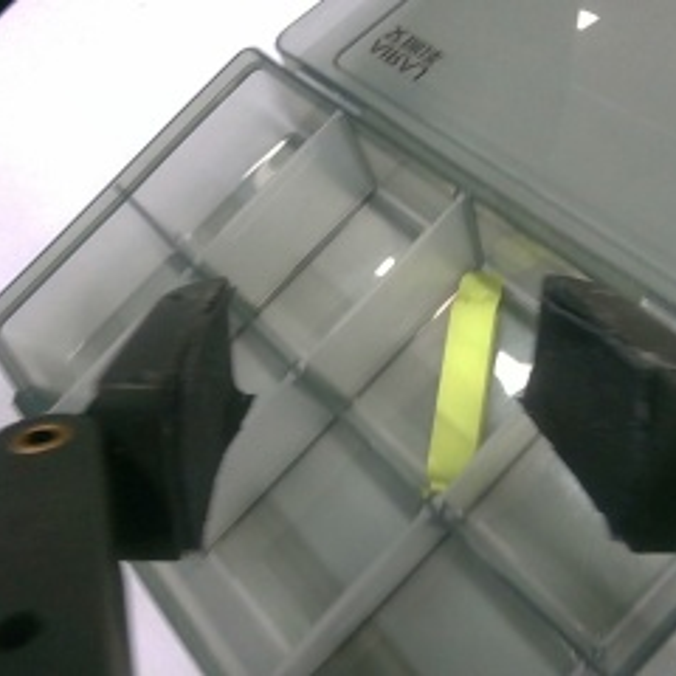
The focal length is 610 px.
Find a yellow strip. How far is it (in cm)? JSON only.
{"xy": [457, 381], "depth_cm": 17.3}
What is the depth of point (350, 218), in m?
0.22
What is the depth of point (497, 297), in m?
0.18
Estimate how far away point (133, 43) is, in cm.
28.9
